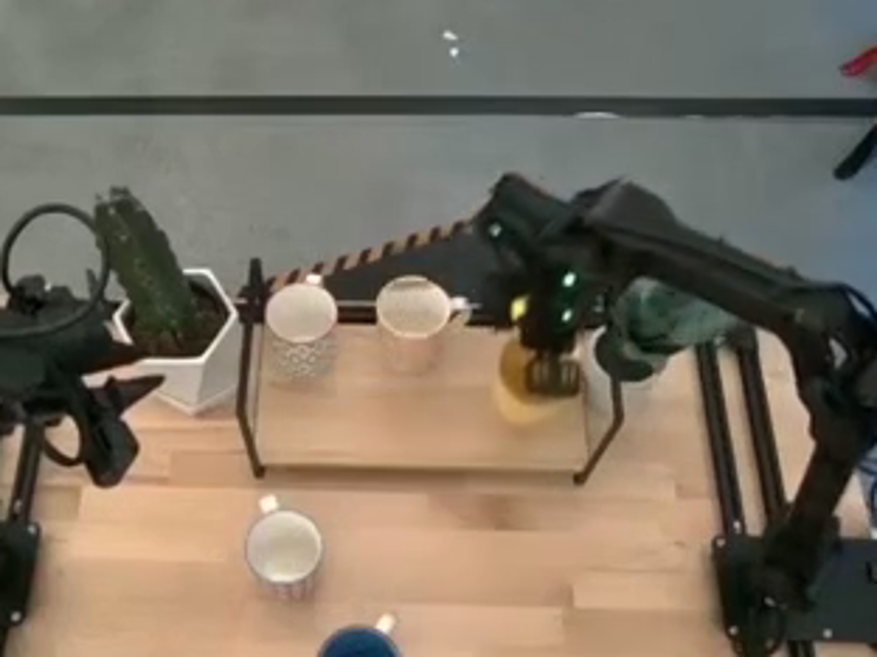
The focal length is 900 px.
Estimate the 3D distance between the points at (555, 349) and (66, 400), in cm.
49.0
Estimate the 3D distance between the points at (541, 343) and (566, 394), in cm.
6.1
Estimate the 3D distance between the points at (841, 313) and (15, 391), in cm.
63.0
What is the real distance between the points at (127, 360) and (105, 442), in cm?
12.2
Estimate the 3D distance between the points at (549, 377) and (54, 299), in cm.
48.5
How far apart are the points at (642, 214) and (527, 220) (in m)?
0.114
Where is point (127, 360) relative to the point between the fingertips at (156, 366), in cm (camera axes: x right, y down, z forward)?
-2.3, -0.4, -0.6
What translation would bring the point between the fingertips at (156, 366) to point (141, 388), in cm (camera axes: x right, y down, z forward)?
-0.4, 2.2, -3.5
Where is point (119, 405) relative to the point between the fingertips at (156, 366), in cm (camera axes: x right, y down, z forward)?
-1.2, 3.9, -7.4
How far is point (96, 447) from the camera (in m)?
0.681
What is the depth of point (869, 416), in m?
0.701
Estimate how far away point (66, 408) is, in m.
0.699
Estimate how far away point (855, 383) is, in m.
0.710
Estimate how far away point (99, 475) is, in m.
0.689
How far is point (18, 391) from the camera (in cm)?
65.3
